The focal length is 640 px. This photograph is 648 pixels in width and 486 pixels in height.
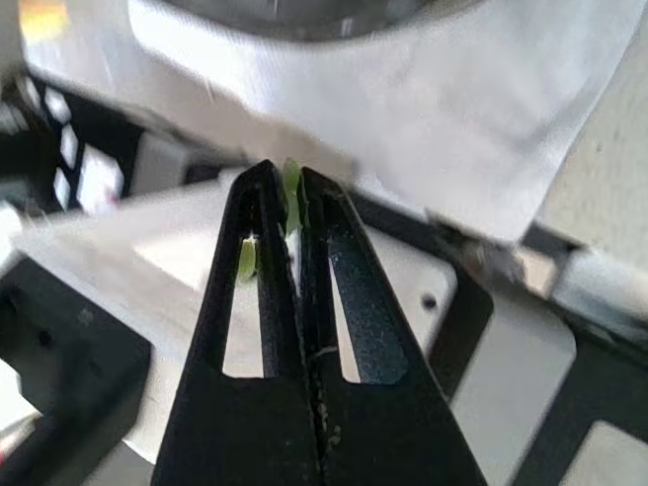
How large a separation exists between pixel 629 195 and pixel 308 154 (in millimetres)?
199

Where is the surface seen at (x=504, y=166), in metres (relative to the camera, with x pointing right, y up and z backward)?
(0.100, 0.044, -0.380)

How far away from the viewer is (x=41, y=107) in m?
0.581

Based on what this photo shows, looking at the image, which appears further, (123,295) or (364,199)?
(364,199)

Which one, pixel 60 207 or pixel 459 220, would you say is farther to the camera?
pixel 60 207

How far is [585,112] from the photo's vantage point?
1.137 ft

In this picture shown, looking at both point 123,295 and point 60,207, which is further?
point 60,207

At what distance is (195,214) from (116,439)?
151 millimetres

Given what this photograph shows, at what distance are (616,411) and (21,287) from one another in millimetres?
330

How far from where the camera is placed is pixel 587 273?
39.6cm

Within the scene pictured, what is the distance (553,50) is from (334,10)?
19.6 cm

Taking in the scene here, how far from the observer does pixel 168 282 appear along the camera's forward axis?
0.992ft

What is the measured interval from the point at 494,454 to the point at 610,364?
0.314ft

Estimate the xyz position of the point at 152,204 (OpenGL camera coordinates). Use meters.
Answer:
(-0.101, 0.022, -0.364)

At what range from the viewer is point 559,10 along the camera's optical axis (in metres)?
0.327

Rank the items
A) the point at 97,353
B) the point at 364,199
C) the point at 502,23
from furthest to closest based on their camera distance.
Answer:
the point at 364,199 > the point at 502,23 > the point at 97,353

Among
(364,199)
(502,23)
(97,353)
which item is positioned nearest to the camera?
(97,353)

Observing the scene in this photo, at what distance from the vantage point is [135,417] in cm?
26.4

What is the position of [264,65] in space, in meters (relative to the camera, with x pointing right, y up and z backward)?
(-0.043, 0.124, -0.437)

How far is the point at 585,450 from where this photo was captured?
0.405 m

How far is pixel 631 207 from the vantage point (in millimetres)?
363

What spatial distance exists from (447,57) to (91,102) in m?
0.334

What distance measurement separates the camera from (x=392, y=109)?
399mm
